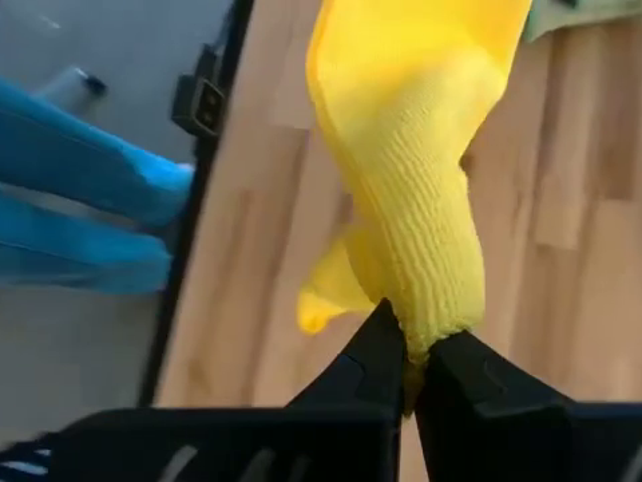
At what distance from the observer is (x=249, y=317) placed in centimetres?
42.7

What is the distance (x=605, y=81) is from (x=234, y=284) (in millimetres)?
405

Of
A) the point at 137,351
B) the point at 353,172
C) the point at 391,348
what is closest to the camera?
the point at 391,348

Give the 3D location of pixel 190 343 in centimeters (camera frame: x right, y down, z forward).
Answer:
(-12.6, 10.0, 43.7)

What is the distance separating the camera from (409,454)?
0.38m

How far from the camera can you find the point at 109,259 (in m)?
1.04

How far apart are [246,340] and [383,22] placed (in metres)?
0.35

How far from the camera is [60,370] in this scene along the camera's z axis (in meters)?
1.40

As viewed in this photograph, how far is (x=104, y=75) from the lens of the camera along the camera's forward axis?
152.7 cm

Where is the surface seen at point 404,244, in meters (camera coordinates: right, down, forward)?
(0.019, 0.001, 0.097)

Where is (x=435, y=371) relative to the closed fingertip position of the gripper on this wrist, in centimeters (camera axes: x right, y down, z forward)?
(-0.2, 0.4, -3.3)

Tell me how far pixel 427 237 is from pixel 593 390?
0.35 metres

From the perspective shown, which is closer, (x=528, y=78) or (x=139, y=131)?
(x=528, y=78)

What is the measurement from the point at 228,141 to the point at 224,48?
10.4 centimetres

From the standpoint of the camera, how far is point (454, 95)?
125mm

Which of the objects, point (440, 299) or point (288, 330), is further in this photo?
point (288, 330)

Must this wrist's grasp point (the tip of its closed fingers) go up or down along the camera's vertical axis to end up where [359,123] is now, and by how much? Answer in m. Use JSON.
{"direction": "up", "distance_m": 0.051}

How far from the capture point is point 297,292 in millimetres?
420

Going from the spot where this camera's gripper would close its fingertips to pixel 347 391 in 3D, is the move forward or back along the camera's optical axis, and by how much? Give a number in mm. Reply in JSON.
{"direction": "back", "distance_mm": 46}

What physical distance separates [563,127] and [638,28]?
0.12 meters

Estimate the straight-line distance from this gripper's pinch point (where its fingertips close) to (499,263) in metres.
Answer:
0.31

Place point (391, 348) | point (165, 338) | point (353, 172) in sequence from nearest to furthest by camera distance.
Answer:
point (391, 348) → point (353, 172) → point (165, 338)

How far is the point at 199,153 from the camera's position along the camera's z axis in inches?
18.18

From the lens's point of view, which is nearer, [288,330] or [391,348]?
[391,348]

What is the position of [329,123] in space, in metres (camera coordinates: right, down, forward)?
(0.003, -0.032, 0.120)

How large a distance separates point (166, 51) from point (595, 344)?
60.51 inches

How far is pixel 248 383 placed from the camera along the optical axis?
0.42 m
